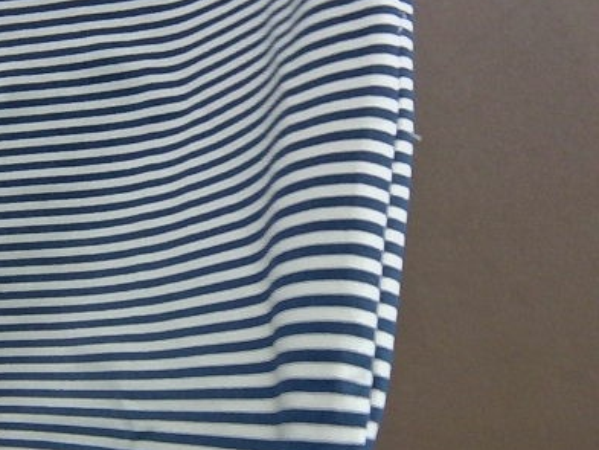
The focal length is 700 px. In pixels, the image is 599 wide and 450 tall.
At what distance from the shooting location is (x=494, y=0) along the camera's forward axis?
26.0 centimetres

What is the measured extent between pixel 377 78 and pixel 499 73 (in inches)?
3.45

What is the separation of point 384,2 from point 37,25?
0.402 feet

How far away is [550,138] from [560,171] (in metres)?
0.01

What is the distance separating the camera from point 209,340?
0.20 m

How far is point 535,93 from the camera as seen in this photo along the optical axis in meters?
0.26

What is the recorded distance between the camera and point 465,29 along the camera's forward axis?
0.26 meters

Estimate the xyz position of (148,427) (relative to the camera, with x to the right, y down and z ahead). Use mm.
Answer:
(-43, 57, 197)

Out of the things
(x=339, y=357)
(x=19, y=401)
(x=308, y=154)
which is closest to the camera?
(x=339, y=357)

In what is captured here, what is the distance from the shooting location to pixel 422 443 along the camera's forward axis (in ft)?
0.83

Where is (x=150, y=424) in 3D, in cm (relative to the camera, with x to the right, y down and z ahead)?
(-4.2, 5.7, 19.7)

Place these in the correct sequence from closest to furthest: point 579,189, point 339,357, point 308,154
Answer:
point 339,357 < point 308,154 < point 579,189

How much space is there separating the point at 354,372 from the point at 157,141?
0.10 metres

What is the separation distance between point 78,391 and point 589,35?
0.691 ft

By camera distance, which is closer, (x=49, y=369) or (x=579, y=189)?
(x=49, y=369)

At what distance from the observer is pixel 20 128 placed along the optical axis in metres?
0.23

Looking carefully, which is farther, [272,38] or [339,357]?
[272,38]

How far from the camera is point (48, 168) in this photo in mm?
229

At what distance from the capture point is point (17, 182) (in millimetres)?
229

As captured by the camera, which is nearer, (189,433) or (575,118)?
(189,433)

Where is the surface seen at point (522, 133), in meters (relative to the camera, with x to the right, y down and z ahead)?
(0.078, -0.032, 0.257)

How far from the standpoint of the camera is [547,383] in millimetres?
252
